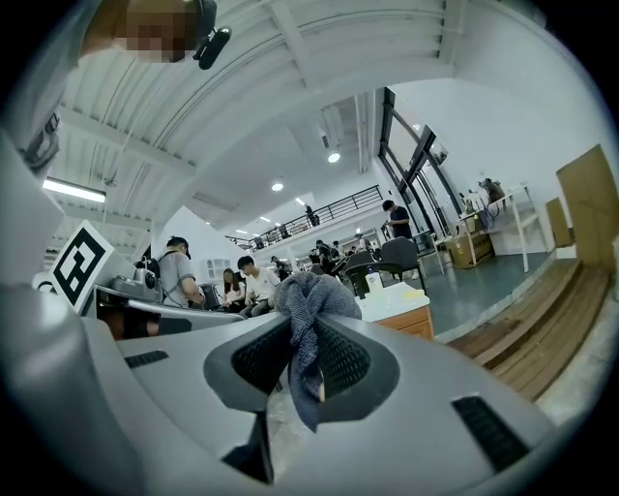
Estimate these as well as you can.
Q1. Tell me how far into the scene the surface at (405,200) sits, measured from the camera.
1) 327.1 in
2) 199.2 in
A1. 2) 199.2 in

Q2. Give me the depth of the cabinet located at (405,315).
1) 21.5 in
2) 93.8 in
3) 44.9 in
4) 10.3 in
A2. 1) 21.5 in

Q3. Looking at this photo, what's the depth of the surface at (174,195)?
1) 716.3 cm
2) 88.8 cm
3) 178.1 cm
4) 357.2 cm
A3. 3) 178.1 cm

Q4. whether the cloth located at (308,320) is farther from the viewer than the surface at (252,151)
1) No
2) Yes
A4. 1) No

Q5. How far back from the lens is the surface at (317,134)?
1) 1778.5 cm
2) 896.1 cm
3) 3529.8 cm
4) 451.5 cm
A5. 4) 451.5 cm

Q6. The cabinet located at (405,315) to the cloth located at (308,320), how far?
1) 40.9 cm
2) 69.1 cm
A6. 2) 69.1 cm

